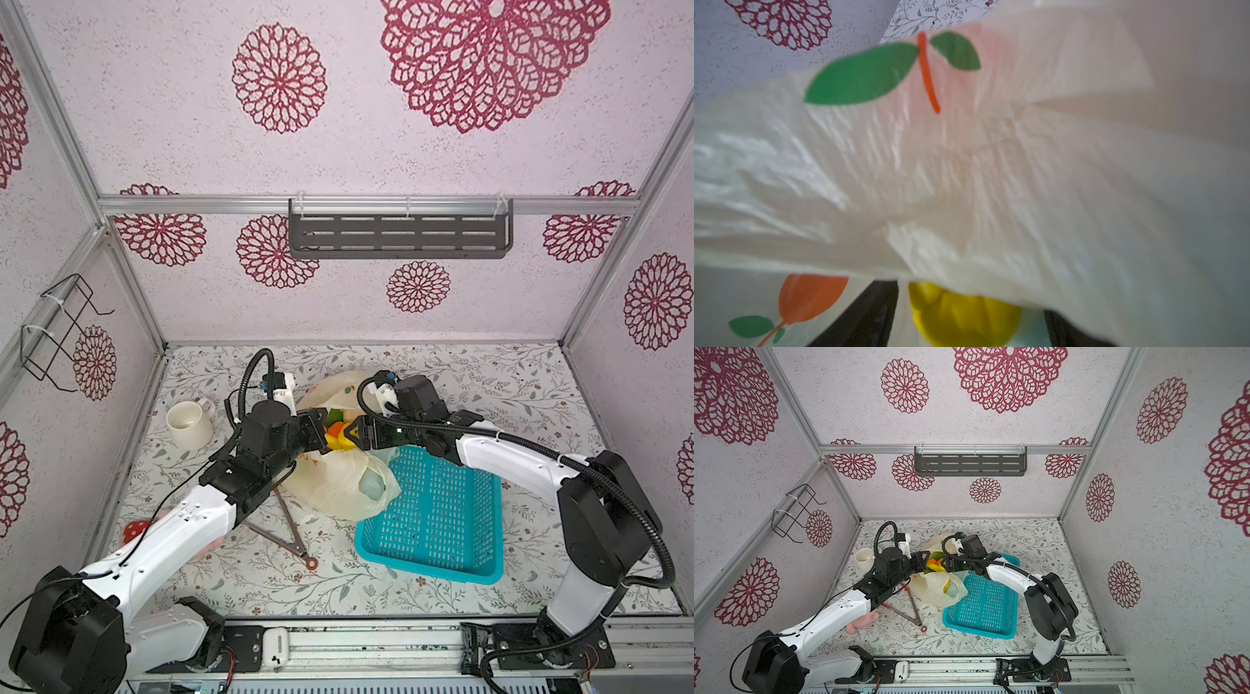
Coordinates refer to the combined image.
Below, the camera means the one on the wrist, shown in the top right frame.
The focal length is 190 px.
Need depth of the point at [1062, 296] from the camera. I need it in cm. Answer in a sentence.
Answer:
It's 7.4 centimetres away.
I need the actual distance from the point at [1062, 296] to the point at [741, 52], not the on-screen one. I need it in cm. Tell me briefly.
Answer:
Around 61.0 centimetres.
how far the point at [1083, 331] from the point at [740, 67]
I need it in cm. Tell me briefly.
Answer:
Somewhere around 61.9 centimetres.
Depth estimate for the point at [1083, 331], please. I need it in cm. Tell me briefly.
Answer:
Estimated at 6.4 centimetres.
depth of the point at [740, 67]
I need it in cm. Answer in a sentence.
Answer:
That's 37.5 centimetres.
